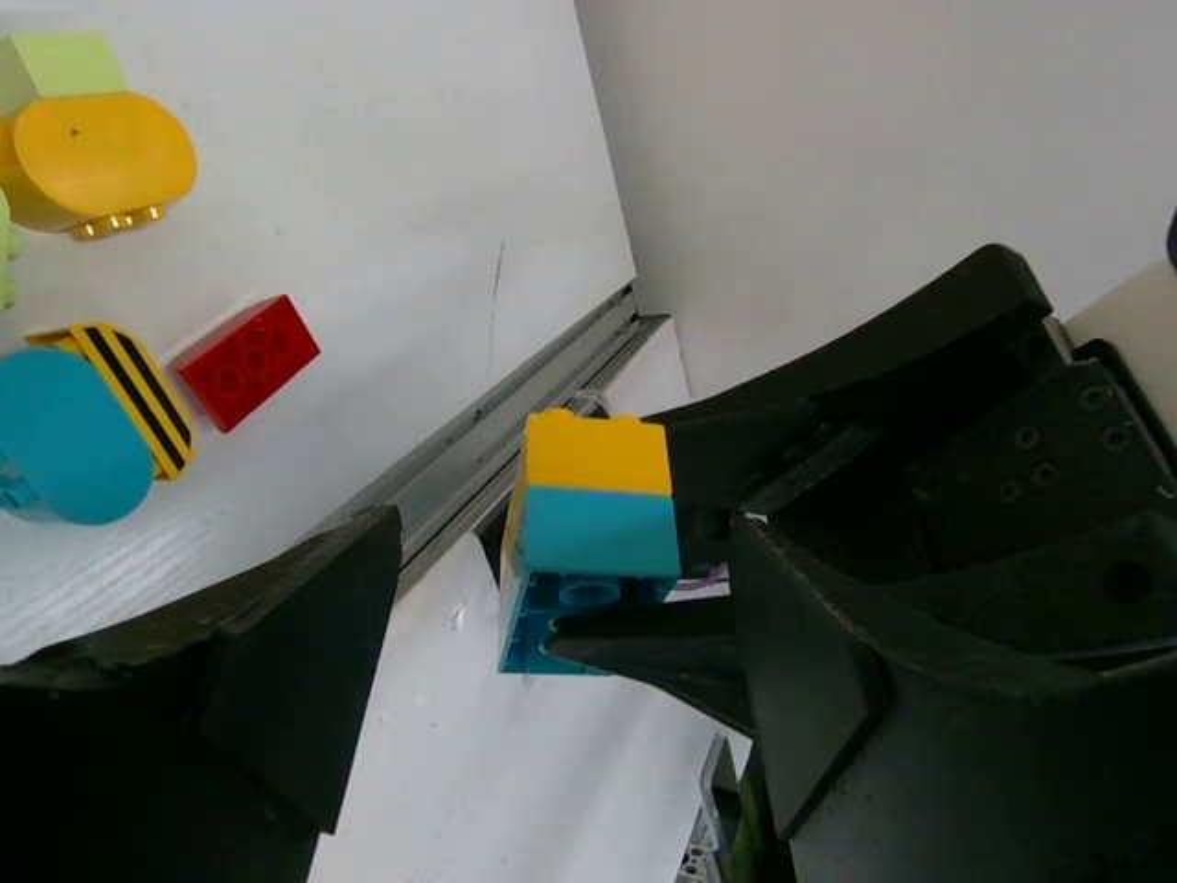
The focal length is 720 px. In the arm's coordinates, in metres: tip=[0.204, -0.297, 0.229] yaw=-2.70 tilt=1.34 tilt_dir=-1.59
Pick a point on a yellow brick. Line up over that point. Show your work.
Yellow brick: pixel (574, 451)
Spot straight below the gripper: (559, 528)
Error right in the picture ≈ 0.007 m
Error up in the picture ≈ 0.017 m
Picture right, in the arm's axes = (cos(yaw), sin(yaw)) = (cos(-2.70), sin(-2.70)) = (-0.904, -0.427)
Picture up, in the arm's axes = (-sin(yaw), cos(yaw)) = (0.427, -0.904)
Move = error right × picture right + error up × picture up = 0.007 × (-0.904, -0.427) + 0.017 × (0.427, -0.904) = (0.001, -0.018) m
Goal = tip + move = (0.204, -0.297) + (0.001, -0.018) = (0.205, -0.315) m
Distance to move = √(0.001² + (-0.018)²) = 0.018 m
Lined up already (within 0.02 m)? 0.018 < 0.02, so yes
